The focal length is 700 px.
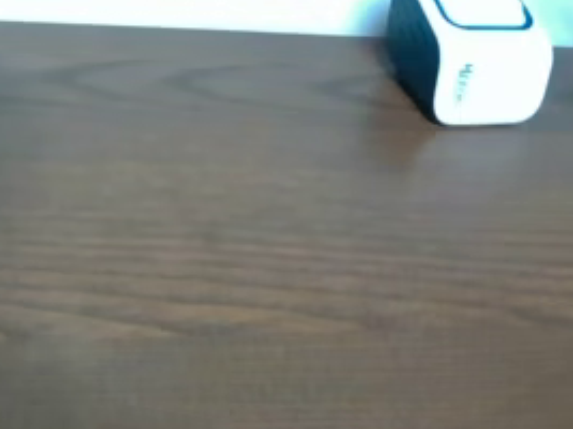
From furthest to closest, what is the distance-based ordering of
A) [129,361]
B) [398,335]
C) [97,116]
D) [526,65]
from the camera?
1. [526,65]
2. [97,116]
3. [398,335]
4. [129,361]

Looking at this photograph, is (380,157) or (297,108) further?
(297,108)

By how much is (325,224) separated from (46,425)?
0.622 feet

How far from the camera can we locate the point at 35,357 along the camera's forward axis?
283 millimetres

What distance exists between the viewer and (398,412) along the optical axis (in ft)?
0.955

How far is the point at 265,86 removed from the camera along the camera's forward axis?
516 mm

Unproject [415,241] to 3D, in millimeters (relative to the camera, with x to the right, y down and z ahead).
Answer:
(70, 15, 391)

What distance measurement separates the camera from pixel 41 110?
44.3 cm

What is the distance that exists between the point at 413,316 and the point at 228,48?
11.98 inches

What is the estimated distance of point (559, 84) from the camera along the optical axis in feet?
1.949

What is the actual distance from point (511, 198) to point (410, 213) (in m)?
0.073

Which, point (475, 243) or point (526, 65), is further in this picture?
point (526, 65)

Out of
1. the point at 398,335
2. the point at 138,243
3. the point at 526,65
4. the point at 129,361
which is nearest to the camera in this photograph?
the point at 129,361

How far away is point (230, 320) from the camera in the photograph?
0.319 m

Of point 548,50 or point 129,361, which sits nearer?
point 129,361

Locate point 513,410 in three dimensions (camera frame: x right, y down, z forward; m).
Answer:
(0.097, 0.084, 0.302)

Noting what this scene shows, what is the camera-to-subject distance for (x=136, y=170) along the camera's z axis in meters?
0.405

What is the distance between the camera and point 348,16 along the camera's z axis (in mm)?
604

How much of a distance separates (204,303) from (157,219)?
0.219 feet

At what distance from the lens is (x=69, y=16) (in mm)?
556

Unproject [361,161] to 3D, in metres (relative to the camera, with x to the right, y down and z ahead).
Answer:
(0.047, -0.033, 0.449)

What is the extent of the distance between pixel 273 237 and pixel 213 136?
10.6cm

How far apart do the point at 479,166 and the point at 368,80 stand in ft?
0.408
